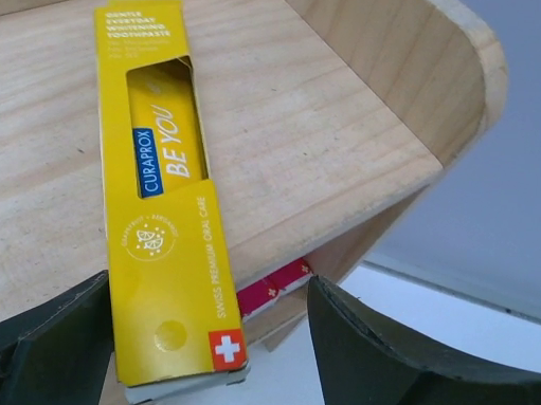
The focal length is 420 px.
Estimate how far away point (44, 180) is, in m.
0.17
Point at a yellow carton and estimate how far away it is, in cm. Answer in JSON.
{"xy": [179, 336], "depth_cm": 12.4}
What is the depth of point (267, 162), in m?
0.19
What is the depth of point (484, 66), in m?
0.17
